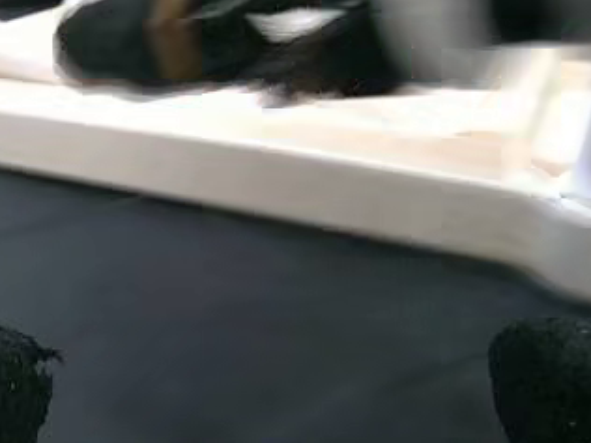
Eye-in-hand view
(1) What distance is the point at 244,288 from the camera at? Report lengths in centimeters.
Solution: 30.5 centimeters
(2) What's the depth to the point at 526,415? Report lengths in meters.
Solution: 0.094 meters
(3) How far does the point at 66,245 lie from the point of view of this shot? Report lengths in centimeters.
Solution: 33.4 centimeters
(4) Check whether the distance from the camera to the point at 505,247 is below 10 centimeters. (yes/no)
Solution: no
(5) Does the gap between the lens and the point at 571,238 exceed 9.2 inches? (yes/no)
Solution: yes
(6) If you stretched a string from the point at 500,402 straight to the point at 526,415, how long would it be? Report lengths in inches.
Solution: 0.4 inches
